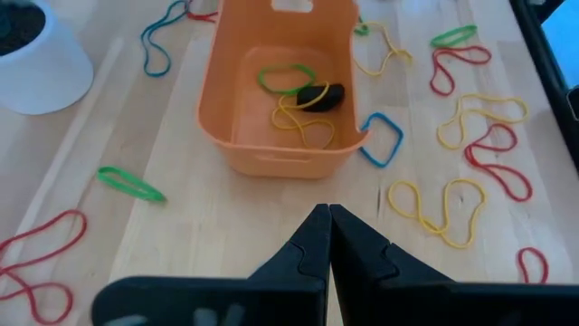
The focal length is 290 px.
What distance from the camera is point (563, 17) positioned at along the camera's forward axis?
1.495 feet

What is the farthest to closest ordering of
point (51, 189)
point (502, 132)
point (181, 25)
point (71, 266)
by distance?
point (181, 25)
point (502, 132)
point (51, 189)
point (71, 266)

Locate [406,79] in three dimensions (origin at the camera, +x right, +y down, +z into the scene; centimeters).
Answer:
(14.6, -11.1, 37.1)

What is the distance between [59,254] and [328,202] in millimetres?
247

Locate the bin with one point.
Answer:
(226, 136)

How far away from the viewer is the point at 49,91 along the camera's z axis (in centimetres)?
29.8

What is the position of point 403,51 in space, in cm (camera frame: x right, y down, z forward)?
(15.1, -15.6, 39.3)

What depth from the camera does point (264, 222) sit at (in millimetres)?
278

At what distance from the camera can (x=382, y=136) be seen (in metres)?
0.33

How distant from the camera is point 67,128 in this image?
1.018 ft

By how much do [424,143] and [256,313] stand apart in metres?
0.33

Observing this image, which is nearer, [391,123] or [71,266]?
[71,266]

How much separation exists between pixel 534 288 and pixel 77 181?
13.66 inches

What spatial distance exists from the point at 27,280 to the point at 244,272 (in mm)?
181

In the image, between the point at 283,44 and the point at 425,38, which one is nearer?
the point at 283,44

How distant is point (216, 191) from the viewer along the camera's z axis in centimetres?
28.9

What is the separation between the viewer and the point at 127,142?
30.7cm

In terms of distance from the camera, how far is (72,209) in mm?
272
